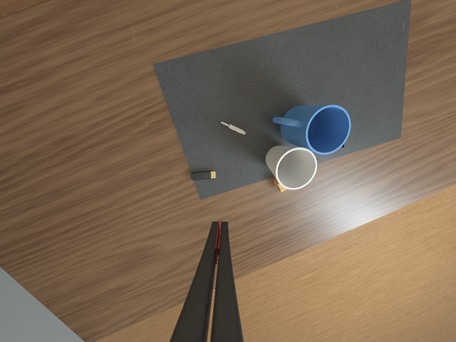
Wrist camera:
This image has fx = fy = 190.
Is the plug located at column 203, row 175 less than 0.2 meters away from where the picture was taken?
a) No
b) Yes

a) No

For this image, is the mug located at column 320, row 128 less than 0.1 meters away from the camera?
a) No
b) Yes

a) No

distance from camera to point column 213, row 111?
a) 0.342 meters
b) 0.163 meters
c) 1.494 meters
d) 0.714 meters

a) 0.342 meters

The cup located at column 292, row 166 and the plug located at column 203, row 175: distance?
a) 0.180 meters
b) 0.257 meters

a) 0.180 meters

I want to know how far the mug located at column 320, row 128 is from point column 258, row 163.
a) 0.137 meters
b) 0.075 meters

a) 0.137 meters

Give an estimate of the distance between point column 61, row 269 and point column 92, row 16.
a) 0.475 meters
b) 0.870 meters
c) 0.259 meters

a) 0.475 meters

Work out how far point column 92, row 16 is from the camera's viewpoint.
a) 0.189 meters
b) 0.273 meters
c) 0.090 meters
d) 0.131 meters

b) 0.273 meters

